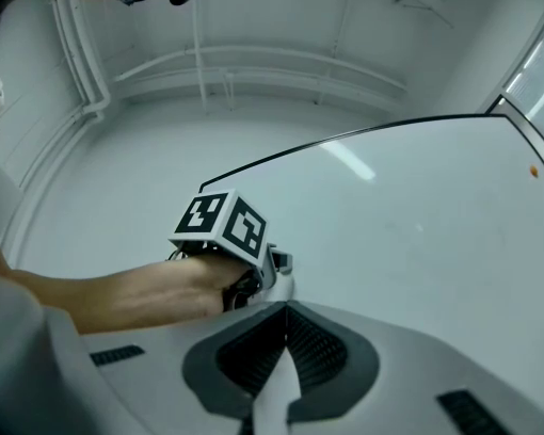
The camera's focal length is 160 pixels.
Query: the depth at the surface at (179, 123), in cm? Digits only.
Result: 135.0
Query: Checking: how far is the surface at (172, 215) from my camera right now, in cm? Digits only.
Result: 101.9
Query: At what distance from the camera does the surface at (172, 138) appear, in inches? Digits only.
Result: 49.9
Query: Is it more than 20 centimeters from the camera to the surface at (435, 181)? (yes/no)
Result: yes
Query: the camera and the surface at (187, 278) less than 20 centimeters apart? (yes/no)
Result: yes
